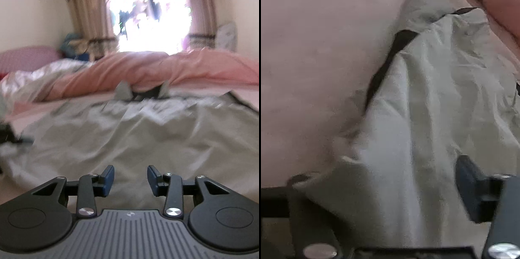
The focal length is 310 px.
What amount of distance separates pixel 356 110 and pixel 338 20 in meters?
0.068

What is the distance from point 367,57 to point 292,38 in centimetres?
5.4

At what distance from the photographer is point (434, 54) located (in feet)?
0.711

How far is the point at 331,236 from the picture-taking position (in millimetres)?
72

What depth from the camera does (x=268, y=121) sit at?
13.4 centimetres

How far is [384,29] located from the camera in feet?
0.760

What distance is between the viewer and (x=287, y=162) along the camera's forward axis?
132 millimetres

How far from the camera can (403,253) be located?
65 millimetres

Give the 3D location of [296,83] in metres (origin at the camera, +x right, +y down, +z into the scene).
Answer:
(-0.048, -0.023, 0.154)

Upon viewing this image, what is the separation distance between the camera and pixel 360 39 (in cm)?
20.6

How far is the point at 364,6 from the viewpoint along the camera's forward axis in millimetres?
227

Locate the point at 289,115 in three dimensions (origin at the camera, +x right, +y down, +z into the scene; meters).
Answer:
(-0.047, -0.006, 0.143)

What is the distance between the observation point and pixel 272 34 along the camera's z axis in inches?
6.10

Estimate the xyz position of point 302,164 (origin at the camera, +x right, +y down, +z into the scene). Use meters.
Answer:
(-0.039, 0.016, 0.137)
